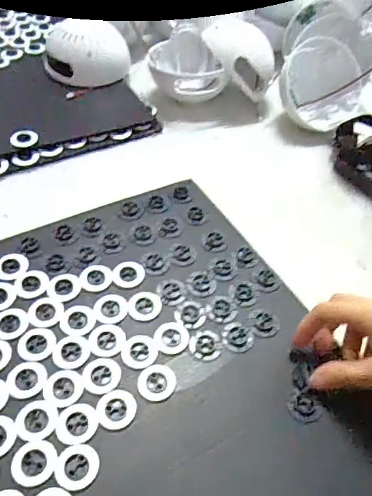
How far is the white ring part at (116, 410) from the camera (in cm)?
35.3
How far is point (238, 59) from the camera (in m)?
0.587
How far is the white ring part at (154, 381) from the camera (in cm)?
36.7
